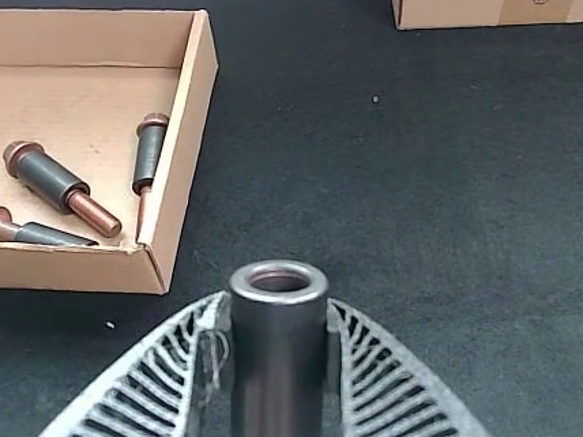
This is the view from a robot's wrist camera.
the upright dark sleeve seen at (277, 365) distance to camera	12 cm.
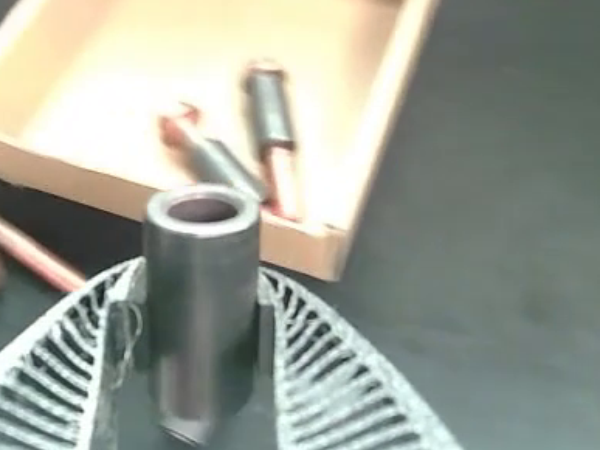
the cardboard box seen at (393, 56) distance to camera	27 cm.
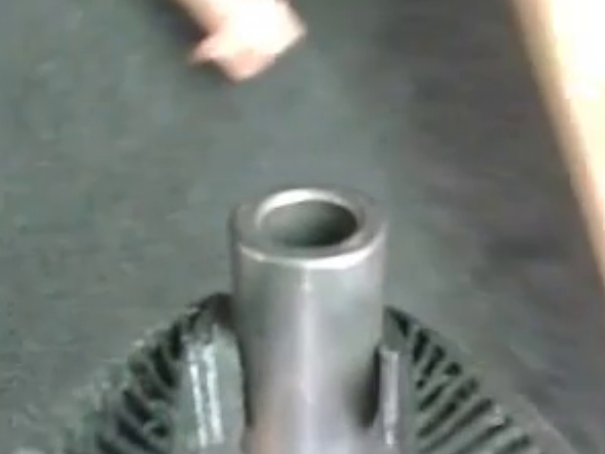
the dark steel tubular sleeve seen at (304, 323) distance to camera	12 cm.
